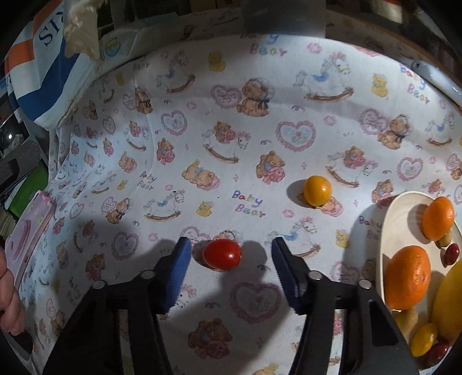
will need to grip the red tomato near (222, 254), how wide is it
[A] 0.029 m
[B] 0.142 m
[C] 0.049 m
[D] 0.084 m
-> [A] 0.029 m
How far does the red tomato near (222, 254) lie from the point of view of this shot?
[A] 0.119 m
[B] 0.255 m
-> [A] 0.119 m
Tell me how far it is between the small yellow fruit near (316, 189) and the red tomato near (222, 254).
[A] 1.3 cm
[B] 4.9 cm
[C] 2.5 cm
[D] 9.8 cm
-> [D] 9.8 cm
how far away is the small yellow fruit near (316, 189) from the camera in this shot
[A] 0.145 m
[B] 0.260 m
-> [A] 0.145 m
